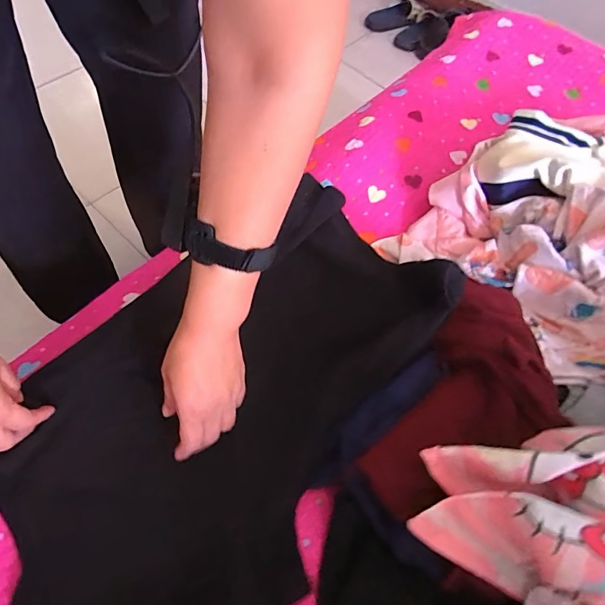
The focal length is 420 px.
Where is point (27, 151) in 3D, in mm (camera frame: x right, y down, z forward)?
(-380, -209, 532)

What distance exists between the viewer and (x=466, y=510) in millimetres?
389

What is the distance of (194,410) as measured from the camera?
0.393m

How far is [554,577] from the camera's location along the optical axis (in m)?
0.363

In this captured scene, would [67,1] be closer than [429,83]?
Yes

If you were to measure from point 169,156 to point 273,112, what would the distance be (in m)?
0.391

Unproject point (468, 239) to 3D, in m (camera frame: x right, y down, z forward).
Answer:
(0.240, -0.094, 0.647)

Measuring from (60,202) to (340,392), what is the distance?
0.535 metres

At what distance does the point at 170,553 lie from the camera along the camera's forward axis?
415 millimetres

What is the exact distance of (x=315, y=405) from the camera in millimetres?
493

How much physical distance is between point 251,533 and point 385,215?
0.484m

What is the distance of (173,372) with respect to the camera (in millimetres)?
389

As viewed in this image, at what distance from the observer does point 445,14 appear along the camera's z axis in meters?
1.665

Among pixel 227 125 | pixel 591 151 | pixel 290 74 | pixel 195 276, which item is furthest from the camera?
pixel 591 151

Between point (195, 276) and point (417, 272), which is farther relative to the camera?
point (417, 272)

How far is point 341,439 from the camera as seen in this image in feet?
1.558

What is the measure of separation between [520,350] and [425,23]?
5.772 feet

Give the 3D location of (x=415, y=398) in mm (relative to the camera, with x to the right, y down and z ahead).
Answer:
(122, 105, 489)

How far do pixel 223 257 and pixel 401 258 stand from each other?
1.236 feet

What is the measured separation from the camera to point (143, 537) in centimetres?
41.9

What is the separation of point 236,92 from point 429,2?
2.106 m

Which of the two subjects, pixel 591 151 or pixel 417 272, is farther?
pixel 591 151

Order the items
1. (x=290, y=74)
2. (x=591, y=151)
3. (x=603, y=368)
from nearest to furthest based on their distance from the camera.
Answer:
1. (x=290, y=74)
2. (x=603, y=368)
3. (x=591, y=151)
